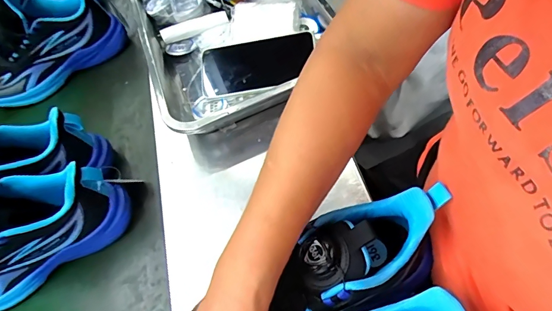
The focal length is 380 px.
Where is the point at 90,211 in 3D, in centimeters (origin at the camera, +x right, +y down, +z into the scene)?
(-20.8, 6.3, 44.6)

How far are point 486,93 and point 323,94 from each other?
4.44 inches

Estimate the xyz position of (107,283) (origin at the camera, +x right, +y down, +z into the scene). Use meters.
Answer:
(-0.194, 0.148, 0.462)

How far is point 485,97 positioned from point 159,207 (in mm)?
411

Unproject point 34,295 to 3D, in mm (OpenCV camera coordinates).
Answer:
(-282, 164, 475)

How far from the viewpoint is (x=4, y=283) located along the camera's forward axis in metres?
0.448

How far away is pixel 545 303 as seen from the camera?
0.212 m

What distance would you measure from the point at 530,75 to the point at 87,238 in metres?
0.460

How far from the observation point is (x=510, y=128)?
18.8 cm

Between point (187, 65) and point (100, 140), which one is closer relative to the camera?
point (100, 140)

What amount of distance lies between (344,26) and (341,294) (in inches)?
7.77

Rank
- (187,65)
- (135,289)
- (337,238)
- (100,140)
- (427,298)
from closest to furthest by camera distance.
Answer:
(427,298)
(337,238)
(135,289)
(100,140)
(187,65)

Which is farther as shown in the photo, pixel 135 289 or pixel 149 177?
pixel 149 177

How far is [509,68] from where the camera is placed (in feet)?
0.579

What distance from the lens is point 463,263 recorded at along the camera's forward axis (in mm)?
296

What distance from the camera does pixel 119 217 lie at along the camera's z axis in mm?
472

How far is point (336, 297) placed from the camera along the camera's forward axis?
278mm

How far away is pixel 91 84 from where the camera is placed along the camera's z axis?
0.670m

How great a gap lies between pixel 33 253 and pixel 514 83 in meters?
0.481

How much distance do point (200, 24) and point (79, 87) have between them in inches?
9.40

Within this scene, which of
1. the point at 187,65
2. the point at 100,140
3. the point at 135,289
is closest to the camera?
the point at 135,289

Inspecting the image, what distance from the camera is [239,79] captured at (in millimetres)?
521

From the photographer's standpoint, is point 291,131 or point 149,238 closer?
point 291,131
